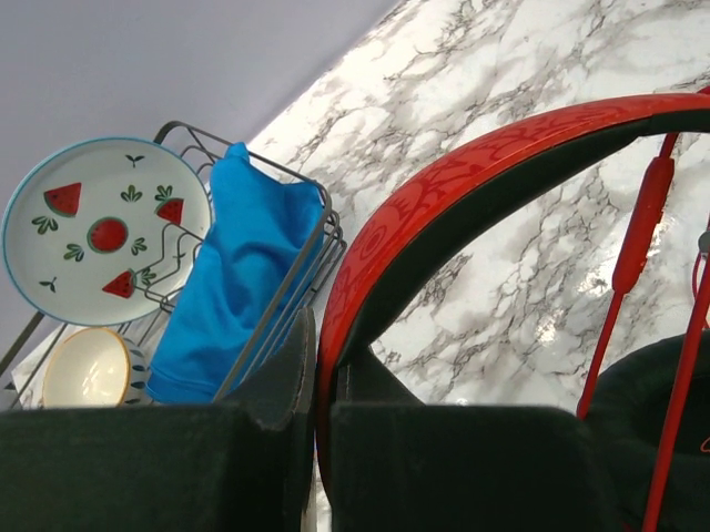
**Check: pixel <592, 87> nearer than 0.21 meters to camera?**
no

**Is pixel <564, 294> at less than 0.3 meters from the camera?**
no

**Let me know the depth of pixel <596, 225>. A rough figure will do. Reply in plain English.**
Maybe 0.41 meters.

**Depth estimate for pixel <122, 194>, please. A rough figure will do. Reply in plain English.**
It's roughly 0.44 meters from the lens.

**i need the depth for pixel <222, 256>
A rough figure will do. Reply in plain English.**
About 0.38 meters from the camera.

